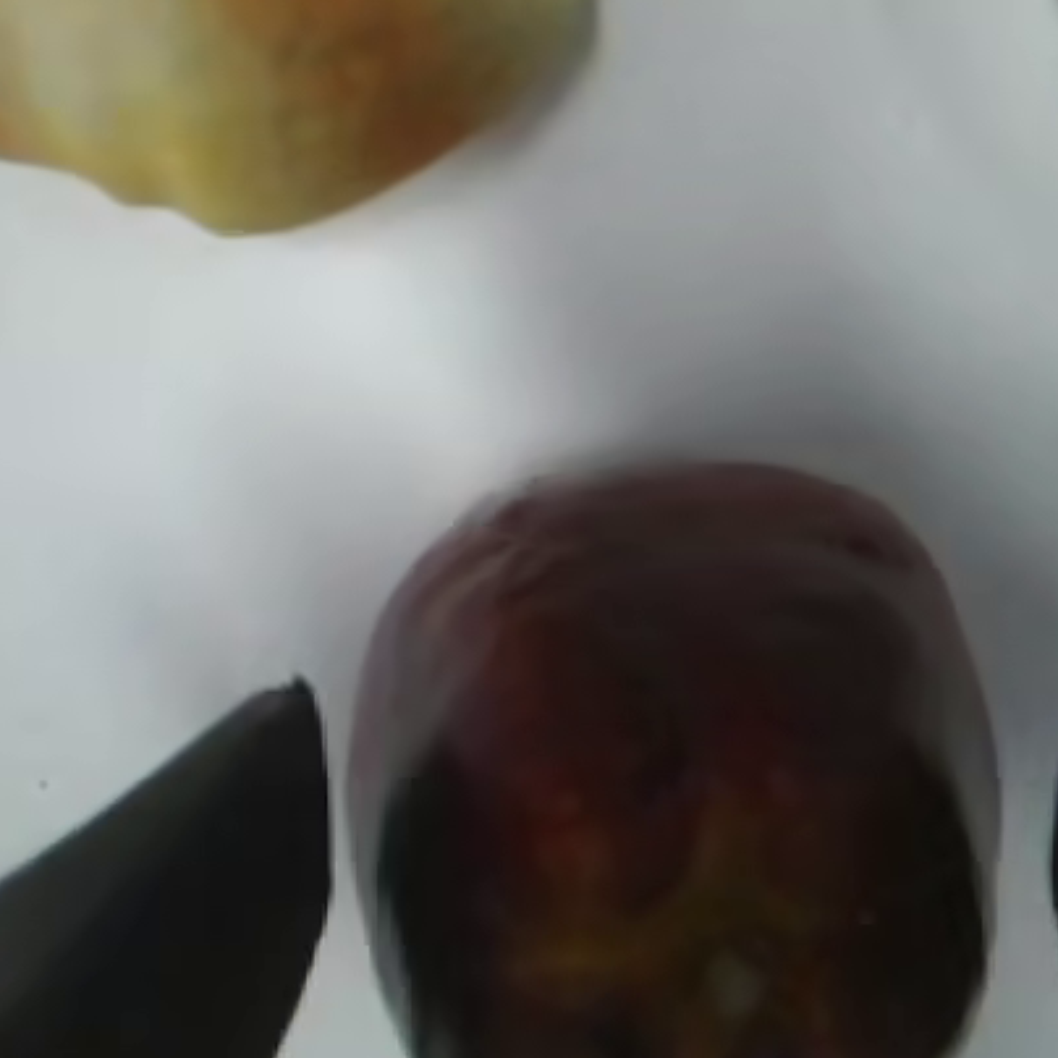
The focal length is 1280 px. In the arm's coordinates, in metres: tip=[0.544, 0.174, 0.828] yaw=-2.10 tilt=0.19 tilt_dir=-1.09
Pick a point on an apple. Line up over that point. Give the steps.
Apple: pixel (674, 776)
Where the gripper would land: (687, 781)
Gap right in the picture ≈ -0.004 m
Gap up in the picture ≈ 0.013 m
Picture right, in the arm's axes = (cos(yaw), sin(yaw)) = (cos(-2.10), sin(-2.10)) = (-0.505, -0.863)
Picture up, in the arm's axes = (-sin(yaw), cos(yaw)) = (0.863, -0.505)
Move = gap right · picture right + gap up · picture up = -0.004 · (-0.505, -0.863) + 0.013 · (0.863, -0.505) = (0.013, -0.003) m
Goal = tip + move = (0.544, 0.174) + (0.013, -0.003) = (0.557, 0.171) m
Distance to move = √(0.013² + (-0.003)²) = 0.013 m
Lined up before the move (within 0.02 m)? 0.013 < 0.02, so yes
